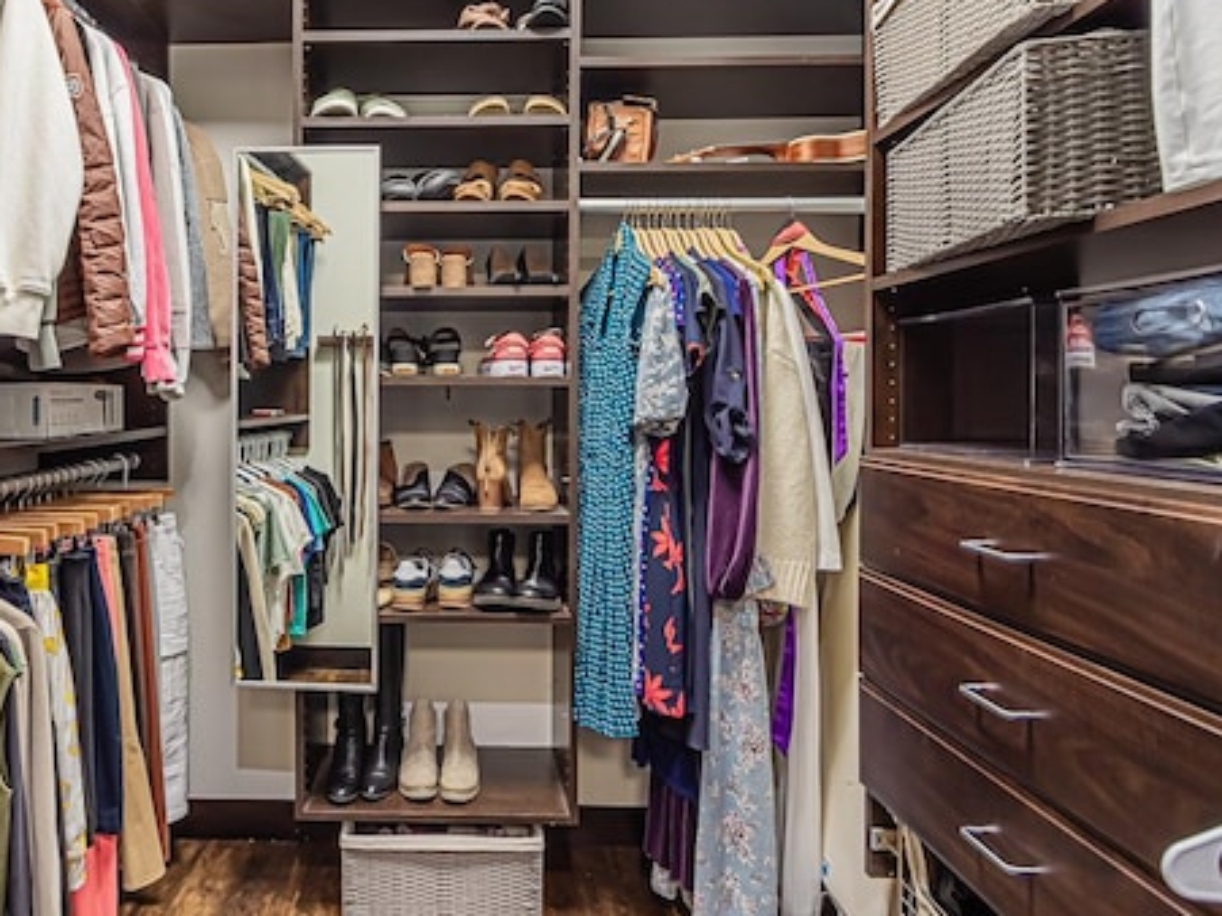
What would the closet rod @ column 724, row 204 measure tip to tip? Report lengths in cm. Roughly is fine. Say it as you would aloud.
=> sixty-two centimetres
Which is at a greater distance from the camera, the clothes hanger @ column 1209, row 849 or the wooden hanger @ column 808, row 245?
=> the wooden hanger
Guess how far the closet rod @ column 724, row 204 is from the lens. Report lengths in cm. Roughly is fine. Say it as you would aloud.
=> two hundred fifty-eight centimetres
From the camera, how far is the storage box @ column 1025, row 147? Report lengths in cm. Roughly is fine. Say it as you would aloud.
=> one hundred fifty-two centimetres
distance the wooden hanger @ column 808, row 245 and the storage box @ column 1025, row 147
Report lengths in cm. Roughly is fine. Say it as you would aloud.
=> ninety-two centimetres
